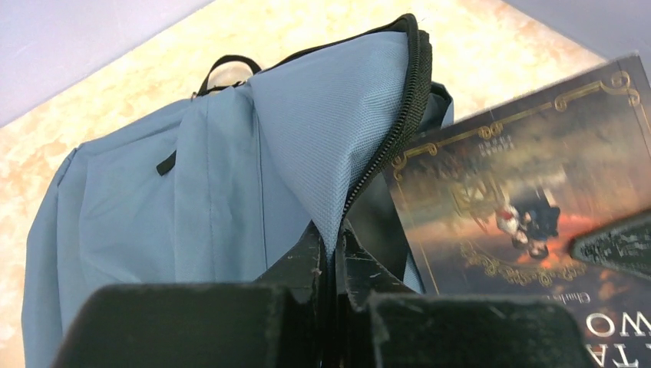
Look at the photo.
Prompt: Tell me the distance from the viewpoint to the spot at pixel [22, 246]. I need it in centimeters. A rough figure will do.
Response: 37

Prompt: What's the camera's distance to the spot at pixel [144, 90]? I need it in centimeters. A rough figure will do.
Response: 46

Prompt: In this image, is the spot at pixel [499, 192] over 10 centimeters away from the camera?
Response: yes

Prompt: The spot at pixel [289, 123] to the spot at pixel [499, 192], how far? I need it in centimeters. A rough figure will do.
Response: 13

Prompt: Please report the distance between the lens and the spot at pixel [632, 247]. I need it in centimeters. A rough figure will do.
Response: 17

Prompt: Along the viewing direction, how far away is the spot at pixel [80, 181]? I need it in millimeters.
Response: 337

